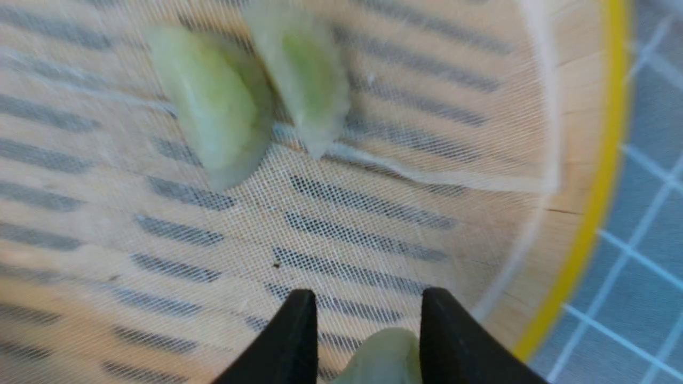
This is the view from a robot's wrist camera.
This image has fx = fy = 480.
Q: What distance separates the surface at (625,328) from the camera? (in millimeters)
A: 216
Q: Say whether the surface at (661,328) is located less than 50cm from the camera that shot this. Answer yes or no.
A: yes
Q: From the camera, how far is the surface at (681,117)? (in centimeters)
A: 21.0
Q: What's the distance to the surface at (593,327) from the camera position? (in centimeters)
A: 21.3
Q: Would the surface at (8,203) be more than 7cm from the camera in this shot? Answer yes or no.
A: yes
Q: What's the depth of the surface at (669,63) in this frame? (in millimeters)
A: 206
